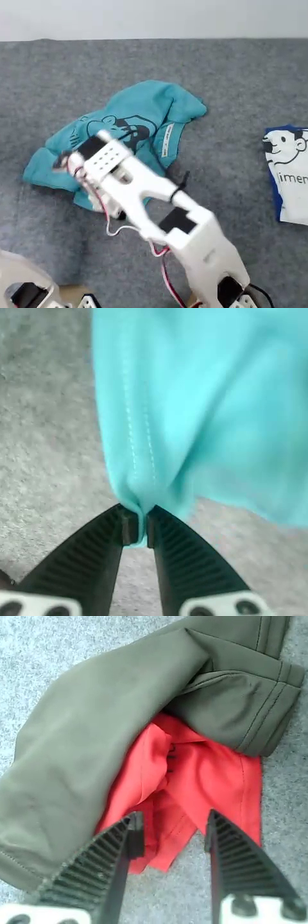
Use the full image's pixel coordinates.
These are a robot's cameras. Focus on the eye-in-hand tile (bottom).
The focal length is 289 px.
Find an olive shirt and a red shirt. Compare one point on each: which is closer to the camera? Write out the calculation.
Olive shirt: at (85, 725), depth ≈ 19.8 cm
Red shirt: at (213, 783), depth ≈ 23.5 cm
Depths: 19.8 < 23.5
Answer: olive shirt
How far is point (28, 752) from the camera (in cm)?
21.4
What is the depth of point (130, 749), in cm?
18.4
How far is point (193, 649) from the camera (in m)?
0.213
